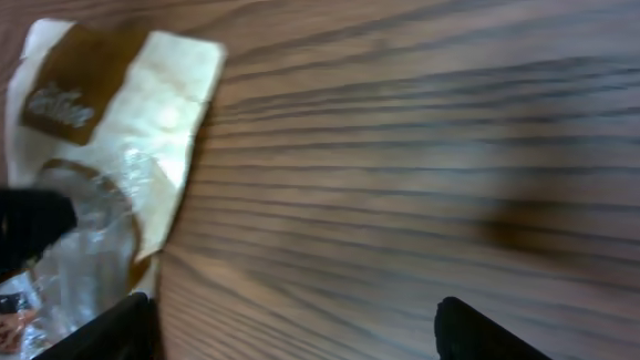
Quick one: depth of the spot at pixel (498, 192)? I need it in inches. 4.6 in
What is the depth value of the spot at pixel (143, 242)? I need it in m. 0.178 m
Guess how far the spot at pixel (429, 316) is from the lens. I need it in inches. 5.1 in
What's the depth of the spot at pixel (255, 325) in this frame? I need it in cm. 17.0 cm
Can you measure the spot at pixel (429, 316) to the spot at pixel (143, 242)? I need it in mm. 139 mm
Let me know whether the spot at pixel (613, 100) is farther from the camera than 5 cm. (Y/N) Y
